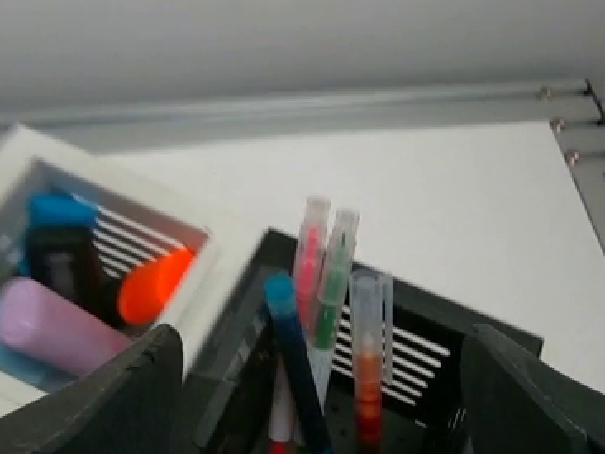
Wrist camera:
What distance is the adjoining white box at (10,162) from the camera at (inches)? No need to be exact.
The depth is 10 in.
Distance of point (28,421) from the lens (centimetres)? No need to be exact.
Point (28,421) sits about 9 cm away.
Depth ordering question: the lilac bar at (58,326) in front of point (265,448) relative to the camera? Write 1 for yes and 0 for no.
1
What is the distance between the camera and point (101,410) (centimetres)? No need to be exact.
Maybe 10 cm.
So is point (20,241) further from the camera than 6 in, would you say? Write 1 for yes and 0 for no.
1
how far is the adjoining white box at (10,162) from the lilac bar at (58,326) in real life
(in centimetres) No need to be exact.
Around 7 cm.
